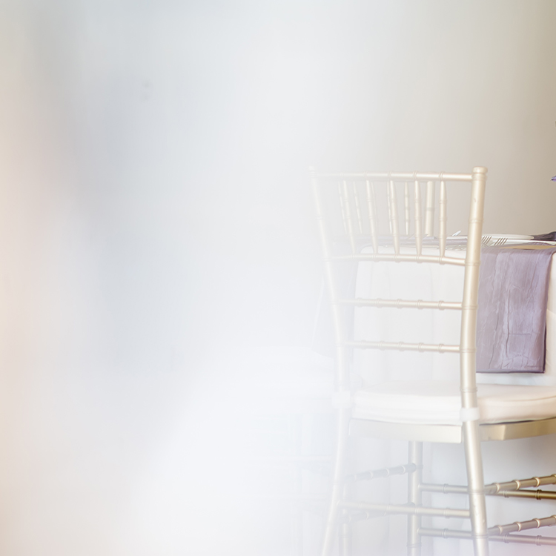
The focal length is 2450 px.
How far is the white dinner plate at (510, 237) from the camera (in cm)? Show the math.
Opposite edges: (481, 236), (533, 237)
Actual size ≈ 12.2 cm
Size in the image = √((533 − 481)² + (237 − 236)²) = 52 px
Depth = focal length × actual size ÷ size in the image = 2450 × 12.2 ÷ 52 = 574.8 cm
